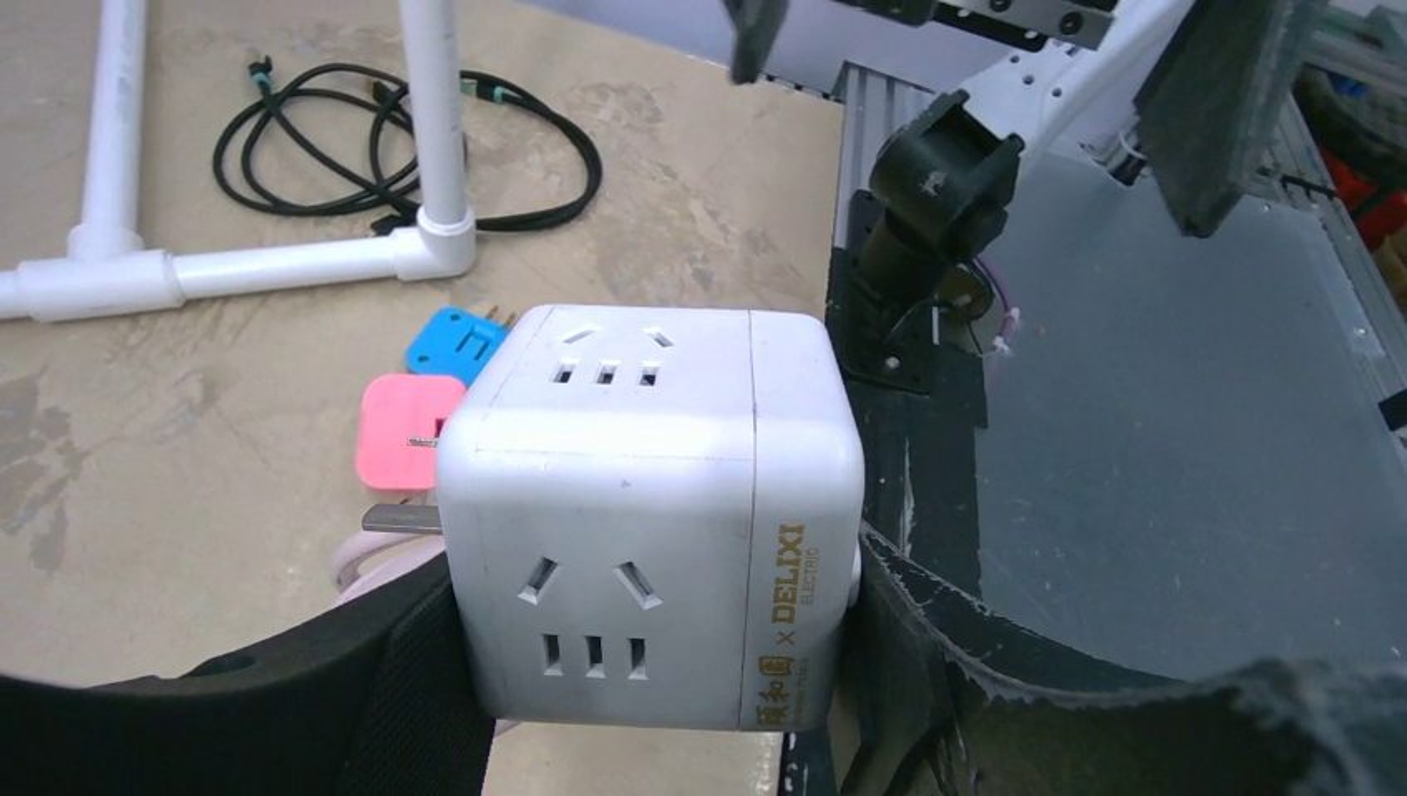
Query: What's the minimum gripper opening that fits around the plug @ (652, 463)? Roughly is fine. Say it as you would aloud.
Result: two inches
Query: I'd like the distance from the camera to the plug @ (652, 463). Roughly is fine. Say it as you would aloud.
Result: four inches
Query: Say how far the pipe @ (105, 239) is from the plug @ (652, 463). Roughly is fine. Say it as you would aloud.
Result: eighteen inches
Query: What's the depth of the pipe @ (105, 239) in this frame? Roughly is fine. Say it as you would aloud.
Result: fifteen inches
